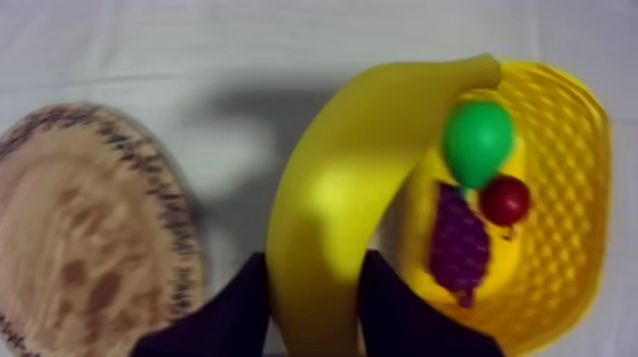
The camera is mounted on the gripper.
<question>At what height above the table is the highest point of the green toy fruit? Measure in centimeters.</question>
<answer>6.1 cm.</answer>
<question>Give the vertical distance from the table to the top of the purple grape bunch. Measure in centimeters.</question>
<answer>4.9 cm.</answer>
